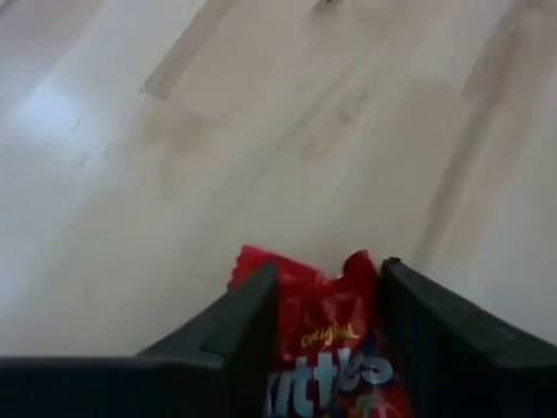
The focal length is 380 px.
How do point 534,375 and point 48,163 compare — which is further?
point 48,163

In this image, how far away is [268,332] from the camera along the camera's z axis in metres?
0.09

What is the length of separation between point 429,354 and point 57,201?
116 millimetres

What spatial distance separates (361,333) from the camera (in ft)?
0.31

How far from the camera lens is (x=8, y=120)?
0.447ft

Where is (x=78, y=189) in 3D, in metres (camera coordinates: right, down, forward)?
(-0.064, -0.006, 0.122)

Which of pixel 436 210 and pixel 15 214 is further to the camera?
pixel 15 214

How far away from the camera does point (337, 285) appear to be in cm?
10.1

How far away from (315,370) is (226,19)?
0.380 feet

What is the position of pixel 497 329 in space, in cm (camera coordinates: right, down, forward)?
(3.9, 2.1, 6.4)

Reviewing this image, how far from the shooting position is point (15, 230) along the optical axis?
12.3 centimetres

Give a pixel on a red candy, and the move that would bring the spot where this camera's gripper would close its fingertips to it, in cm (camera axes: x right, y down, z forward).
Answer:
(323,338), offset (-0.4, 1.3, -1.3)

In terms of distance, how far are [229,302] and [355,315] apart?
0.04 m

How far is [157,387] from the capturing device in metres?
0.04

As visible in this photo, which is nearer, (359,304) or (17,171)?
(359,304)

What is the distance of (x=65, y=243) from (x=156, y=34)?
0.253 ft

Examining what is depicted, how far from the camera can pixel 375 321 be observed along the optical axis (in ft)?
0.33

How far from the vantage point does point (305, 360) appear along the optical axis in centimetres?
9.5
